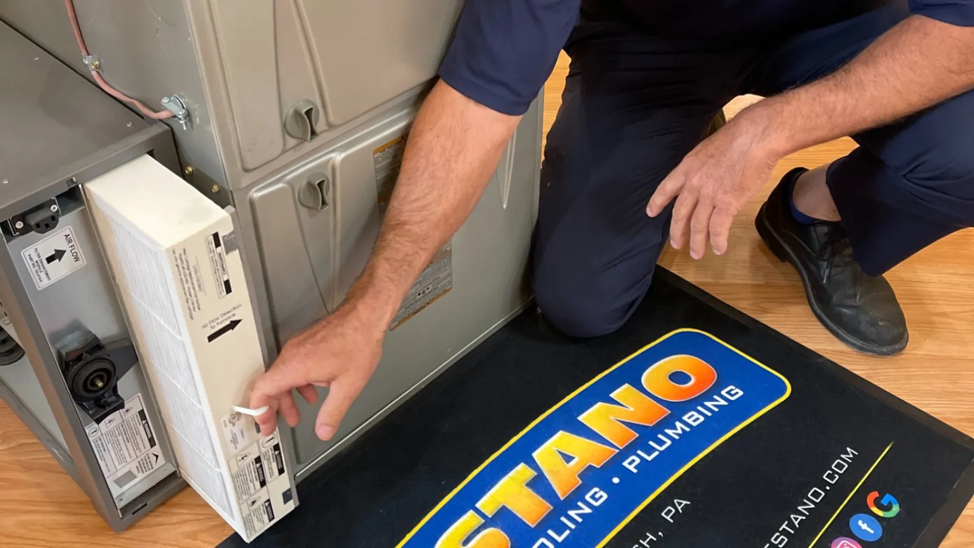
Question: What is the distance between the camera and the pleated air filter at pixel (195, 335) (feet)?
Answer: 4.3 feet

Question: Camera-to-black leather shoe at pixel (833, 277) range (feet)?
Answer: 6.2 feet

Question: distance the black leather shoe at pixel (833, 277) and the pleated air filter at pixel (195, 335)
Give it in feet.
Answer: 3.3 feet

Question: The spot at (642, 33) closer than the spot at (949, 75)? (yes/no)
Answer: No

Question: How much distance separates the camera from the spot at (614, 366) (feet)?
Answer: 5.9 feet

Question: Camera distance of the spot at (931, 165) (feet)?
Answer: 5.2 feet

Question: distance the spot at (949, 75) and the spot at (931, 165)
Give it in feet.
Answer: 0.5 feet

